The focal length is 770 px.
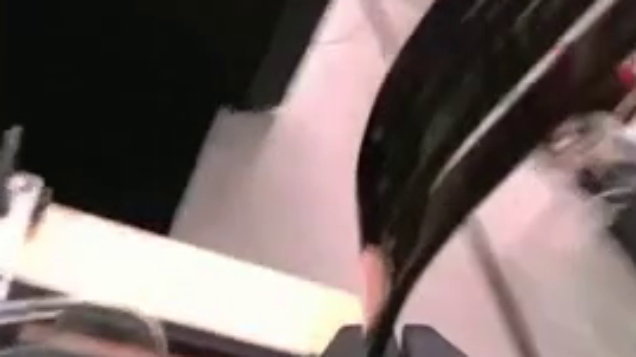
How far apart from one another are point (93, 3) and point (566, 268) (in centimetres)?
226.4

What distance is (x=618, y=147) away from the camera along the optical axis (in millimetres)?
4142

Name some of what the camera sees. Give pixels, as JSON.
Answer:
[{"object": "black fork", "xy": [547, 17]}]

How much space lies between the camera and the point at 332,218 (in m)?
2.594

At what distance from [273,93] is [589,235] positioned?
5.366 feet

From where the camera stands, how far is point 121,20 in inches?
67.02

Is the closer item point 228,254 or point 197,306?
point 197,306

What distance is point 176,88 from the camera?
1850mm

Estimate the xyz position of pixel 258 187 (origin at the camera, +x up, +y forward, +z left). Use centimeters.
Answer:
(-3.5, 255.7, 19.7)

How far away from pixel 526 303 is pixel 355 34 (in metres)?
1.982

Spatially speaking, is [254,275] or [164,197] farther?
[164,197]

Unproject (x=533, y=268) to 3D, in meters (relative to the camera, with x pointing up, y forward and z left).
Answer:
(-0.360, 3.049, -0.853)

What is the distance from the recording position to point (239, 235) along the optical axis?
2295 millimetres

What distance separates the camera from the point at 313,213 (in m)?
2.572

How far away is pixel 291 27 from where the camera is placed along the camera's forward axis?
2804mm

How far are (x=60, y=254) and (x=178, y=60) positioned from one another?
4.092 feet

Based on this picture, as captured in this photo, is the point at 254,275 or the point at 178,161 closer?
the point at 254,275

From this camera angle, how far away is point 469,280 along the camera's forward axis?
9.030 ft
